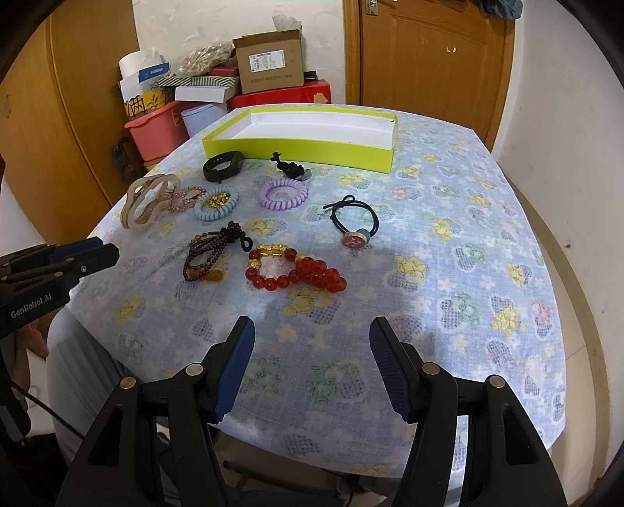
**Is the gap between the camera and the point at (223,212) smaller than 10 centimetres? True or false?**
false

**Measure how far the point at (194,336) and the point at (405,308) are from each other. Roughly is fine. Don't use digits.**
fifteen centimetres

**Tell me the distance from the viewpoint to the point at (341,282). Roughly is fine. Don't use digits.**
sixteen centimetres

**From the camera, how far is the point at (432,269)? Roughly is fine. Don't use digits.**
eighteen centimetres

**Please determine how far apart the point at (223,212) and the point at (290,237) are. Roughly is fine. Don't use digits.**
eight centimetres

**So how far away from us is the point at (316,303) in this picture? Roughly is fine. Don't use digits.**
seventeen centimetres

**Checking: how far is the point at (341,282) from the point at (432,269)? Roughly is fine. Don't use digits.**
eight centimetres

